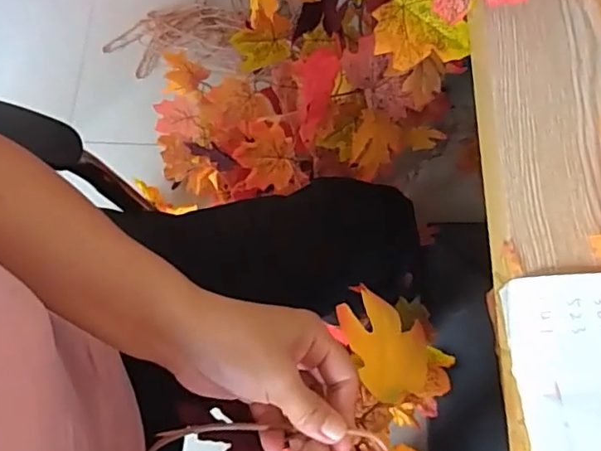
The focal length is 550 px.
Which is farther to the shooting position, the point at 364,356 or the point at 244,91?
the point at 244,91

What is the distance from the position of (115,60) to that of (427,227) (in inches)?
31.13

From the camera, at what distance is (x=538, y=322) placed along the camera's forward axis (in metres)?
0.33

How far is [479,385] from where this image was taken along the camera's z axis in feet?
3.18

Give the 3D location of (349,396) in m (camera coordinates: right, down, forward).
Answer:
(0.030, 0.102, 0.336)

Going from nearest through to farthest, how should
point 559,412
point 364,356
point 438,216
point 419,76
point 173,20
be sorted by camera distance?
point 559,412 → point 364,356 → point 419,76 → point 438,216 → point 173,20

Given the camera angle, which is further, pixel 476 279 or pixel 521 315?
pixel 476 279

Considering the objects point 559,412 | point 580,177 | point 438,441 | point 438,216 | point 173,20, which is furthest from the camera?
point 173,20

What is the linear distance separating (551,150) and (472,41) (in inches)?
5.11

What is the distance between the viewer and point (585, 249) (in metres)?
0.34

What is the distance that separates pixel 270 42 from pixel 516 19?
349 millimetres

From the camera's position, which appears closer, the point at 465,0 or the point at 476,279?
the point at 465,0

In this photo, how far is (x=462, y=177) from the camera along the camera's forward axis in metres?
1.17

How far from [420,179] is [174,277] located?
35.53 inches

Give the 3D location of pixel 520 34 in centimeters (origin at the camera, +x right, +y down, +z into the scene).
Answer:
(16.2, -14.1, 38.9)

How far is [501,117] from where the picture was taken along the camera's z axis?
368mm

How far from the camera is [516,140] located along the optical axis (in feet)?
1.18

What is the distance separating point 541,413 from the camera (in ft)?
1.03

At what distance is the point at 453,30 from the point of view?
1.432 ft

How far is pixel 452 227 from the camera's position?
3.612 ft

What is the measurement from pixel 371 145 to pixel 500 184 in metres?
0.27

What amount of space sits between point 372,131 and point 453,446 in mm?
623

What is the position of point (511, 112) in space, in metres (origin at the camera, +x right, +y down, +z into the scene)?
(0.145, -0.078, 0.368)
